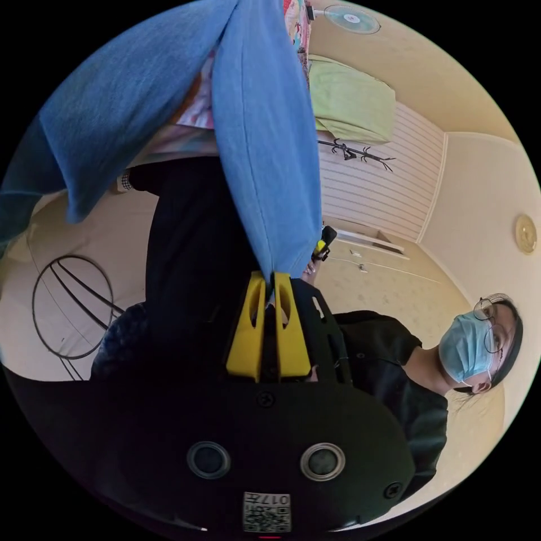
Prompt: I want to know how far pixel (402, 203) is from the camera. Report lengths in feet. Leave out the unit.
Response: 6.0

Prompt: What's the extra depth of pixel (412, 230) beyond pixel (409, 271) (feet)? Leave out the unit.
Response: 2.4

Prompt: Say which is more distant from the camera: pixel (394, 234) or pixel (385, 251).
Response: pixel (394, 234)

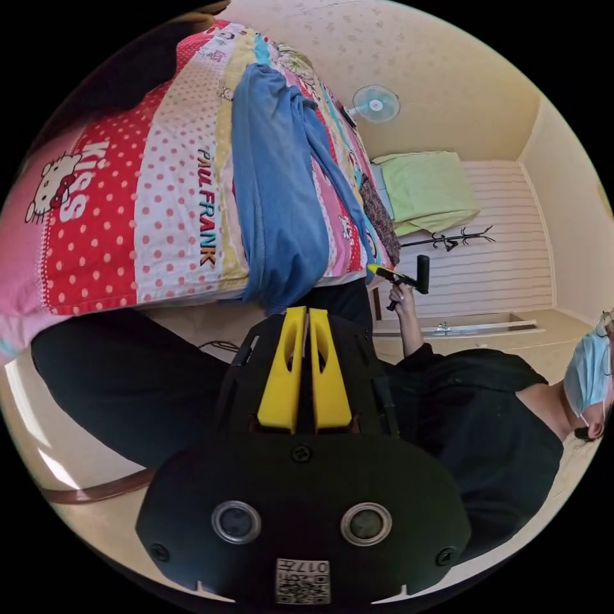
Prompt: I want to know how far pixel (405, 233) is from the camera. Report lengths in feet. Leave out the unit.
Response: 6.6

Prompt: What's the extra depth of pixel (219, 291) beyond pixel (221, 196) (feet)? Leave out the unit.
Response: 0.2

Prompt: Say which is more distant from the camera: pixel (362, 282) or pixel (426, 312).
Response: pixel (426, 312)

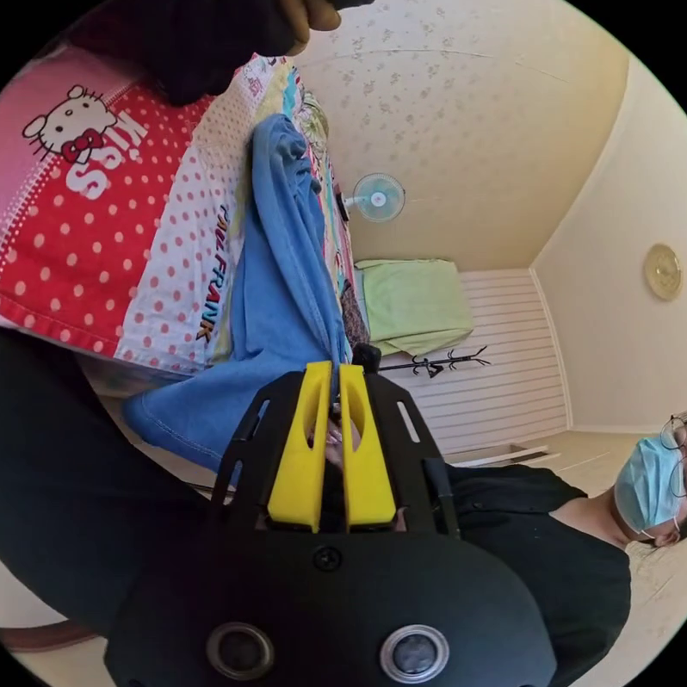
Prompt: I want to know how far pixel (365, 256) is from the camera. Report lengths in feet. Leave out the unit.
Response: 8.5

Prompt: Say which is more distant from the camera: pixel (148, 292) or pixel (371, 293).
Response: pixel (371, 293)

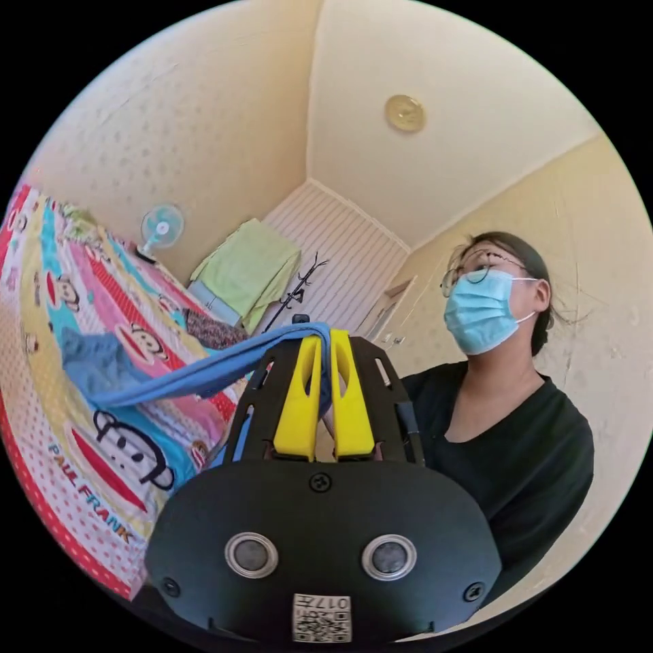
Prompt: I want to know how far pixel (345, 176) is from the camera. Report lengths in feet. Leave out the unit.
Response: 7.2

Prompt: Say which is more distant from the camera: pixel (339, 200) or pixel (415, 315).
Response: pixel (339, 200)

